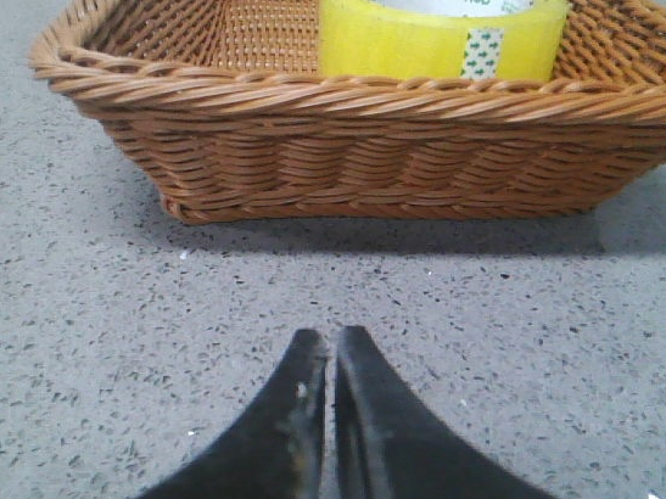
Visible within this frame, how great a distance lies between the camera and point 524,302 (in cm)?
20.5

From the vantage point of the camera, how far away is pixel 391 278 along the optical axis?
21.2 centimetres

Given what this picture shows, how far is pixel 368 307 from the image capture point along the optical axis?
0.199 meters

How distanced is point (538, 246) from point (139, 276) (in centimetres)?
14.8

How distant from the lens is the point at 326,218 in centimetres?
23.9

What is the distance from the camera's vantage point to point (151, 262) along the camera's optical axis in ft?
0.695

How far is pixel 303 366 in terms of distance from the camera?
3.69 inches

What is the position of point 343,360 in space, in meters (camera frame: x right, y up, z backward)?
(0.002, -0.018, -0.098)

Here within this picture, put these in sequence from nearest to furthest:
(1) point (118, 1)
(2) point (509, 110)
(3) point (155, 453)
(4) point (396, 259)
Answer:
(3) point (155, 453), (2) point (509, 110), (4) point (396, 259), (1) point (118, 1)

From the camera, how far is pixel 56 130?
0.287 meters

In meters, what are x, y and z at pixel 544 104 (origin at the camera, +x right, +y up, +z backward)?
(0.062, 0.043, -0.176)

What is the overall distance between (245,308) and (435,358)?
0.204ft

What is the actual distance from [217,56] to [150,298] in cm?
19.6

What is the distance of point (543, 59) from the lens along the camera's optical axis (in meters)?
0.253

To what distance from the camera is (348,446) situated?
0.095 m

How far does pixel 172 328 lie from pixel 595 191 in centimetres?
16.2

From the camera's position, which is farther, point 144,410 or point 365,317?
point 365,317

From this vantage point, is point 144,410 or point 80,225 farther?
point 80,225

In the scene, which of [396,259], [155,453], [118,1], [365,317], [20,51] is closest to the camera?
[155,453]

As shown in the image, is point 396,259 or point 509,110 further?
point 396,259

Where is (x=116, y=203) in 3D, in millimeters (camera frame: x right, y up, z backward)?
(-87, 18, -240)

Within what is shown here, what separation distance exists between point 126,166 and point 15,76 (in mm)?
129

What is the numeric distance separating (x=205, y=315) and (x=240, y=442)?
0.404 feet
